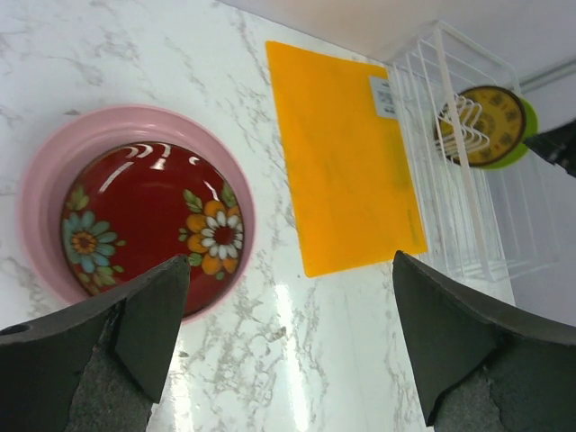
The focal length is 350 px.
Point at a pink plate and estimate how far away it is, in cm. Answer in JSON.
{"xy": [99, 130], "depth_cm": 30.3}
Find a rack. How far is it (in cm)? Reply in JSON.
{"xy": [463, 222], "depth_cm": 69.0}
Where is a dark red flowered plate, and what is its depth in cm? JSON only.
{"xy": [147, 202], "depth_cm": 31.6}
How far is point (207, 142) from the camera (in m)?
0.36
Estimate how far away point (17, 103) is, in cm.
28.2
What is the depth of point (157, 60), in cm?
36.3
